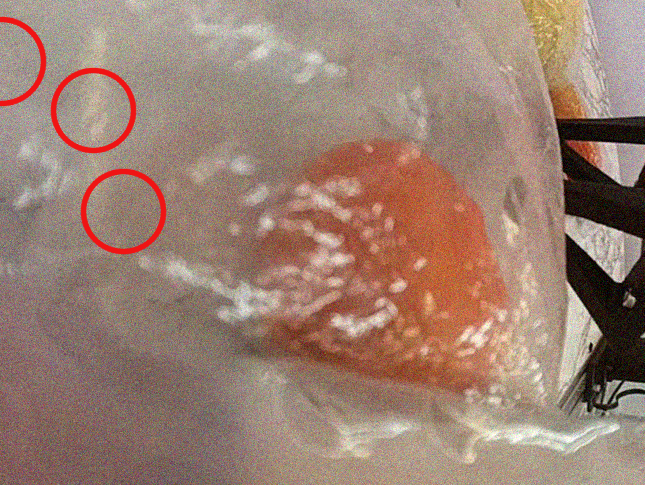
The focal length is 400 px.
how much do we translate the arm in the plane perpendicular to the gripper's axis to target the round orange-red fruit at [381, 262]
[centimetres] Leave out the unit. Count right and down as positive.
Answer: (+0.3, -2.4)
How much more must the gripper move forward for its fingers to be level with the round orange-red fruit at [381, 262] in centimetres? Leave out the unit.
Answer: 3.9
